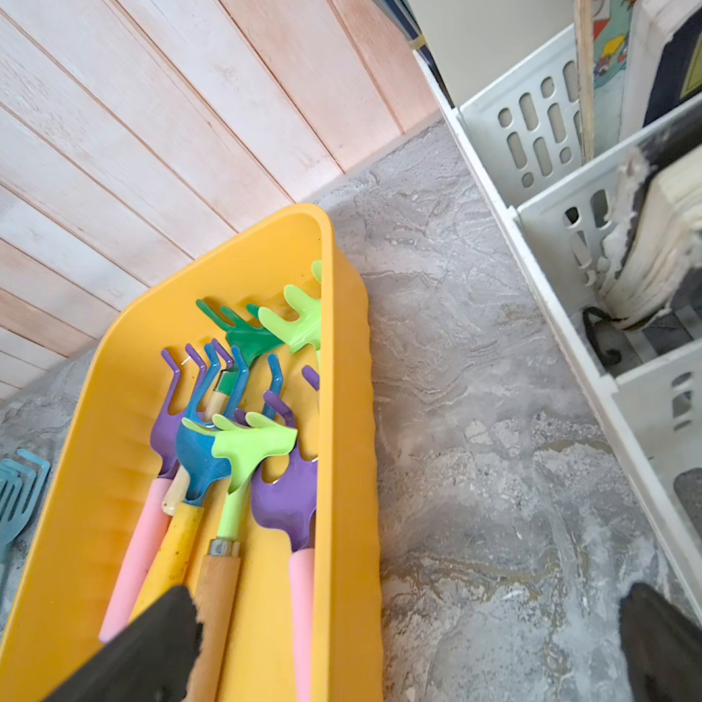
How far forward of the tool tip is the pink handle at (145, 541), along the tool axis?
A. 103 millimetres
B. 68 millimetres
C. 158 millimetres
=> C.
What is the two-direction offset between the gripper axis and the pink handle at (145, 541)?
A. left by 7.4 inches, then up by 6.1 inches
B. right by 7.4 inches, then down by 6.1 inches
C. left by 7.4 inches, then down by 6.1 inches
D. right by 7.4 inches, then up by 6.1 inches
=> C.
